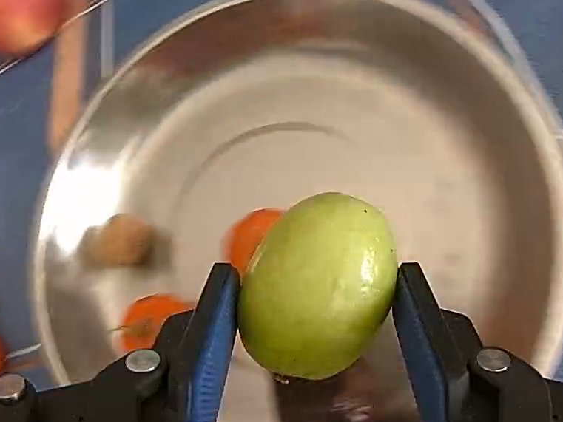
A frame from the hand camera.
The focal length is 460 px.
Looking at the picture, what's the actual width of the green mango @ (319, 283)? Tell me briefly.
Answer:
About 3.5 centimetres across.
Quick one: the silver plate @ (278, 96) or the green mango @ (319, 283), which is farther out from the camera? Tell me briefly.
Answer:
That would be the silver plate.
